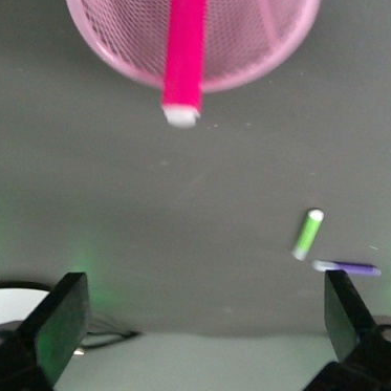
Relative to the claw's center line in the wrist camera, how far up or down is the pink cup located at [105, 2]?
4.7in up

how far forward along the gripper's pointing direction is the pink cup located at [105, 2] relative to the finger tips
about 0.6in

Give the two-axis move, ignoring depth, that centers the gripper on the pink marker located at [186, 2].
0.3in left, 4.6in up

